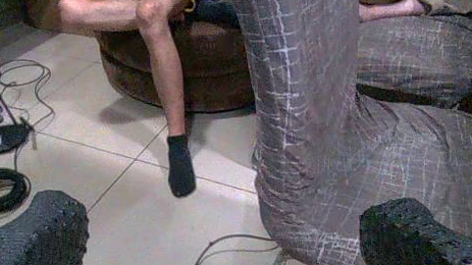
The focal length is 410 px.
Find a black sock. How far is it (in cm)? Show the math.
Position in the image: (178, 163)
Edge pixels: (181, 135), (182, 197)
Span in the image = sqrt((182 - 181)^2 + (197 - 135)^2) = 62 px
Actual span: about 19.9 cm
Depth = focal length * actual span / span in the image = 410 * 19.9 / 62 = 131.6 cm
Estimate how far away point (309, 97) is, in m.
0.514
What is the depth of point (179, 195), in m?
1.219
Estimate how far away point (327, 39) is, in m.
0.581
